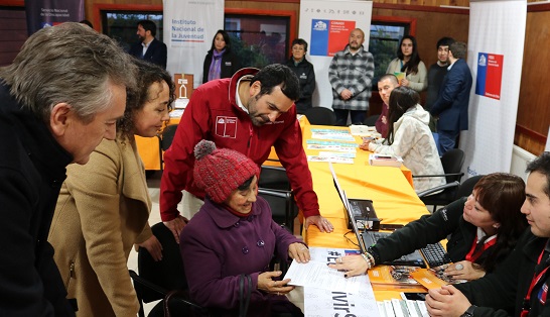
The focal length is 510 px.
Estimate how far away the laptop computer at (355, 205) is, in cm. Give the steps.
Endpoints: (331, 163), (353, 230)
Actual span ≈ 34.4 cm
Span in the image = √((353 − 331)² + (230 − 163)²) = 71 px
Depth = focal length × actual span ÷ span in the image = 510 × 34.4 ÷ 71 = 247.1 cm
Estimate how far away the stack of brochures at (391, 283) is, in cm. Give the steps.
Endpoints: (370, 283), (421, 285)
Actual span ≈ 19.8 cm
Span in the image = √((421 − 370)² + (285 − 283)²) = 51 px
Depth = focal length × actual span ÷ span in the image = 510 × 19.8 ÷ 51 = 198.0 cm
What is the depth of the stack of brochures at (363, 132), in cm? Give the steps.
Endpoints: (349, 131), (379, 133)
Actual span ≈ 28.1 cm
Span in the image = √((379 − 349)² + (133 − 131)²) = 30 px
Depth = focal length × actual span ÷ span in the image = 510 × 28.1 ÷ 30 = 477.7 cm
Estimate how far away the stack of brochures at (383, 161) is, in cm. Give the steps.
Endpoints: (368, 159), (403, 161)
Actual span ≈ 24.3 cm
Span in the image = √((403 − 368)² + (161 − 159)²) = 35 px
Depth = focal length × actual span ÷ span in the image = 510 × 24.3 ÷ 35 = 354.1 cm
